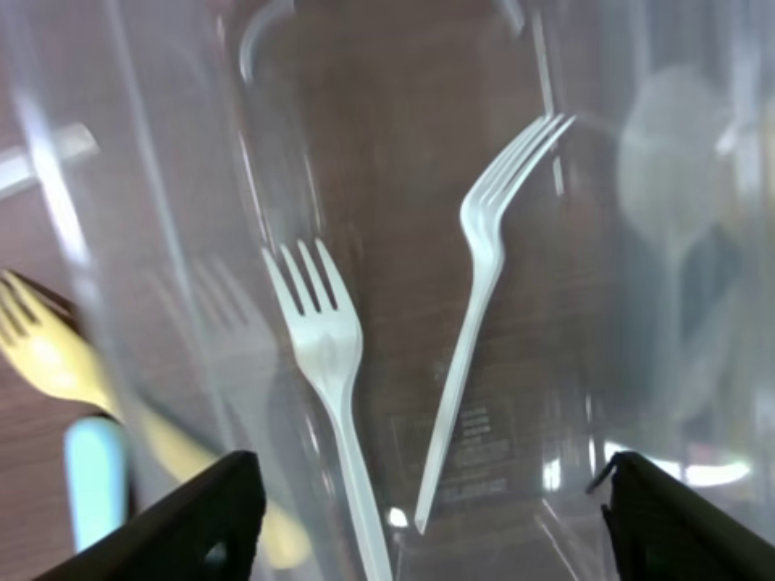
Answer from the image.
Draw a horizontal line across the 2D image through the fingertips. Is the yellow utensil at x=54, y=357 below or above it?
above
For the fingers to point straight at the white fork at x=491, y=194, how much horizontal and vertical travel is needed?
right 0.8 inches, up 0.7 inches
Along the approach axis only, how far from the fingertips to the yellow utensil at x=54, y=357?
3.7 inches
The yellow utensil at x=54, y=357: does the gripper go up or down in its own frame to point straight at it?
down
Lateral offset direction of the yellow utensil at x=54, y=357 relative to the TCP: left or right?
left
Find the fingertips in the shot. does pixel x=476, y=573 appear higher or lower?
lower
